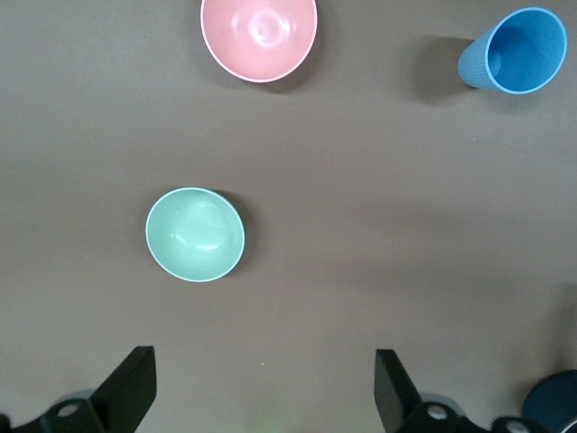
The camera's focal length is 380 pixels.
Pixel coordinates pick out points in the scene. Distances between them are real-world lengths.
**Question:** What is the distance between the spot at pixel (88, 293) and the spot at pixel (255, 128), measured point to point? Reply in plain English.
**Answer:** In the real scene, the spot at pixel (88, 293) and the spot at pixel (255, 128) are separated by 38.0 centimetres, point to point.

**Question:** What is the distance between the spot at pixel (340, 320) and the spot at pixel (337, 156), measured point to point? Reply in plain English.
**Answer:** In the real scene, the spot at pixel (340, 320) and the spot at pixel (337, 156) are separated by 26.1 centimetres, point to point.

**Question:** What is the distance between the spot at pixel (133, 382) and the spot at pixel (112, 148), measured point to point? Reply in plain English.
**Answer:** In the real scene, the spot at pixel (133, 382) and the spot at pixel (112, 148) are separated by 47.9 centimetres, point to point.

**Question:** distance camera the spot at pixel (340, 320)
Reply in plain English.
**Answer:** The spot at pixel (340, 320) is at a depth of 59.5 centimetres.

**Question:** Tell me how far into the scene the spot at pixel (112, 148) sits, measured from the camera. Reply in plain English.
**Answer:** The spot at pixel (112, 148) sits 53.7 centimetres from the camera.

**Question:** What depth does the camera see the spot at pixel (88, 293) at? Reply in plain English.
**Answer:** Relative to the camera, the spot at pixel (88, 293) sits at a depth of 60.3 centimetres.

